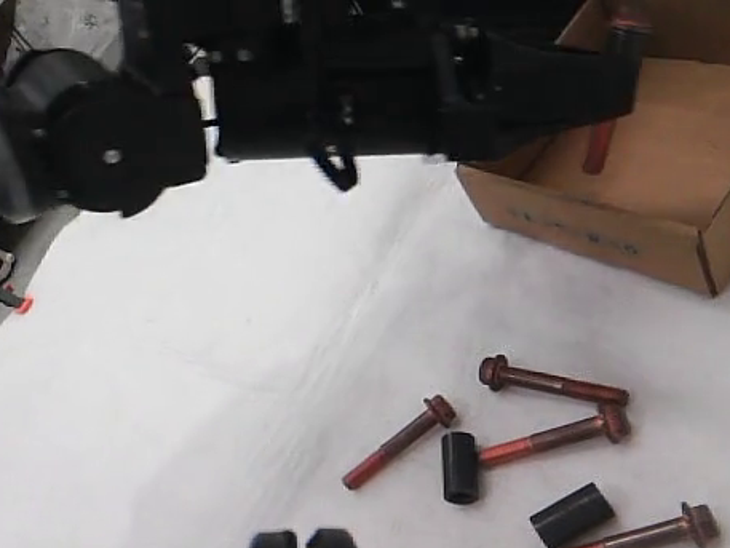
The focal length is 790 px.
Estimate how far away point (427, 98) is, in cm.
32.5
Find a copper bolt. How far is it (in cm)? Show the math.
Pixel: (438, 414)
Edge pixels: (344, 476), (449, 404)
Size in pixels = √((449 − 344)² + (476 − 404)²) = 127 px
Physical size ≈ 7.1 cm
Distance from the camera = focal length × physical size ÷ size in pixels = 790 × 7.1 ÷ 127 = 44.2 cm
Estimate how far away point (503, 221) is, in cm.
46.3
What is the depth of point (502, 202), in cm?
44.5
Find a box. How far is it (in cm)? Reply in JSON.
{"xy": [697, 179], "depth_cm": 41.6}
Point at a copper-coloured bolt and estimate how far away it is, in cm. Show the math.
Pixel: (499, 374)
Edge pixels: (479, 370), (614, 387)
Size in pixels = √((614 − 479)² + (387 − 370)²) = 136 px
Physical size ≈ 6.6 cm
Distance from the camera = focal length × physical size ÷ size in pixels = 790 × 6.6 ÷ 136 = 38.3 cm
